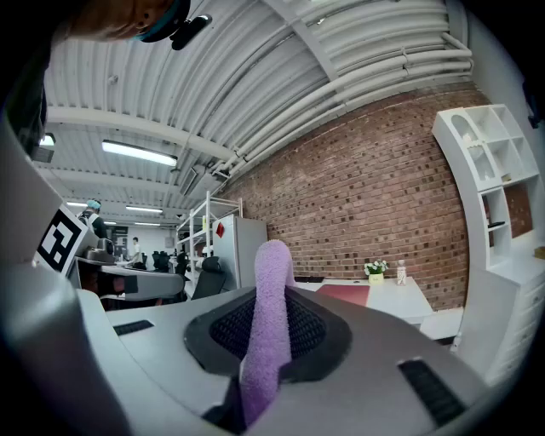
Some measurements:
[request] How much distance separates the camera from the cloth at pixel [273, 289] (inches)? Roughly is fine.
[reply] The camera is separated from the cloth at pixel [273, 289] by 4 inches.
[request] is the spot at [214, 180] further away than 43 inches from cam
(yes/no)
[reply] Yes
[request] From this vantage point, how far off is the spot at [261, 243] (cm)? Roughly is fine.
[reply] From the viewpoint of this photo, the spot at [261, 243] is 161 centimetres away.
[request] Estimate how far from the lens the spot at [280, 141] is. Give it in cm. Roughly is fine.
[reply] The depth of the spot at [280, 141] is 156 centimetres.
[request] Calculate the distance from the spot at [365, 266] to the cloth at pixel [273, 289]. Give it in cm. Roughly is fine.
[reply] distance from the spot at [365, 266] to the cloth at pixel [273, 289] is roughly 115 centimetres
